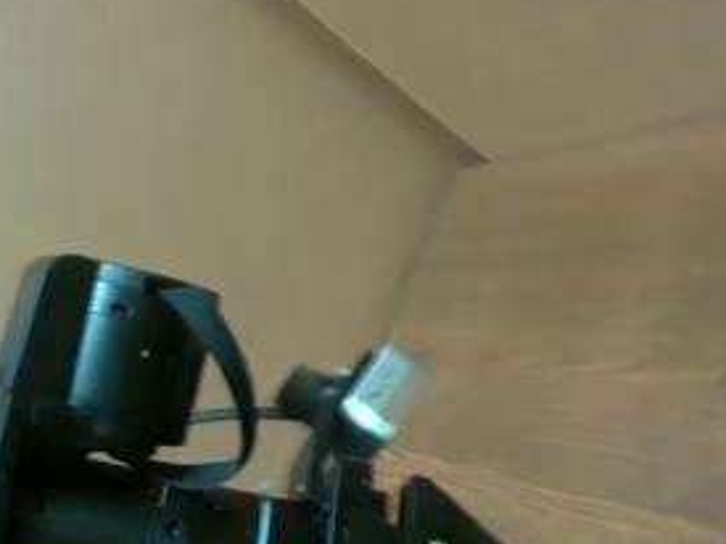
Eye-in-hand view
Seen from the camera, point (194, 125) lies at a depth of 37.5 inches.
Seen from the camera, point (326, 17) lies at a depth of 37.7 inches.
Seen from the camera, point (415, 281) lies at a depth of 42.4 inches.
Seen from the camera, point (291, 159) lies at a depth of 39.9 inches.
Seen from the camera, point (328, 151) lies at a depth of 40.9 inches.
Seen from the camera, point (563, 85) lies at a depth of 34.7 inches.
